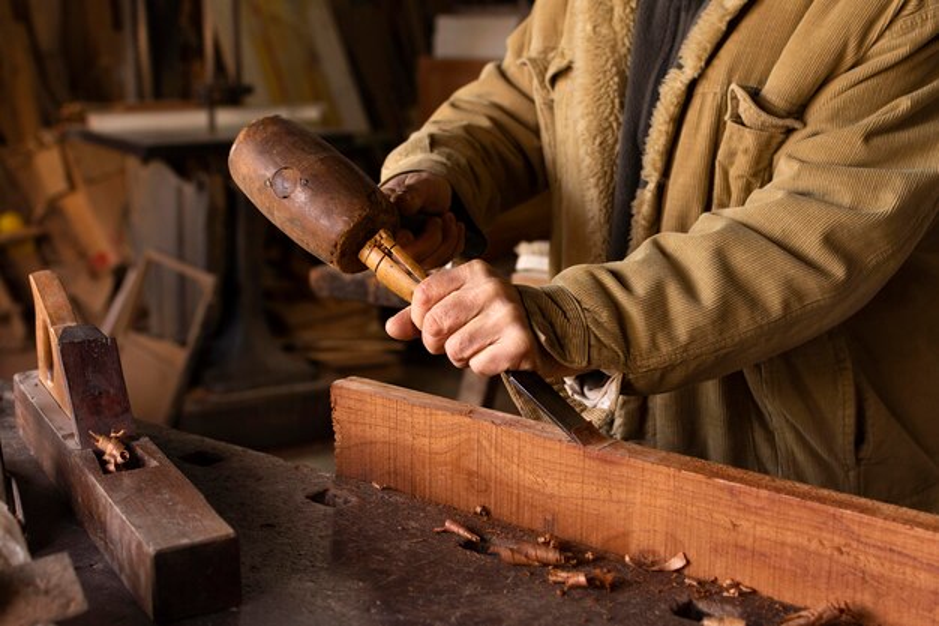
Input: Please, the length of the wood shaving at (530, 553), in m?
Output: 0.058 m
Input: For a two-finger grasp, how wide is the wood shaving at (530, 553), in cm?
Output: 1.4 cm
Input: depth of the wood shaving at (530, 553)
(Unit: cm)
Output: 130.2 cm
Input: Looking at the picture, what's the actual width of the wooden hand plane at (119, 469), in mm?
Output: 75 mm
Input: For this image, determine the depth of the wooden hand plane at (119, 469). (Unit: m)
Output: 1.322 m
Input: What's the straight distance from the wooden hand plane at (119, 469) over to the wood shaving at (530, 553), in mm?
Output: 314 mm
